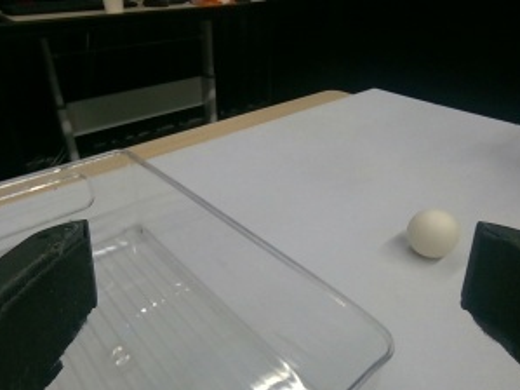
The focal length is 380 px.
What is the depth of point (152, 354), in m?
0.243
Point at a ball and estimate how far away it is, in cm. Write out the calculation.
Position in the image: (432, 232)
Endpoints: (415, 252), (452, 215)
Size in the image = √((452 - 415)² + (252 - 215)²) = 52 px
True size ≈ 4.1 cm
Distance = focal length × true size / size in the image = 380 × 4.1 / 52 = 30.0 cm
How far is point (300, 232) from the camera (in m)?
0.352
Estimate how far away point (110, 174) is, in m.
0.315
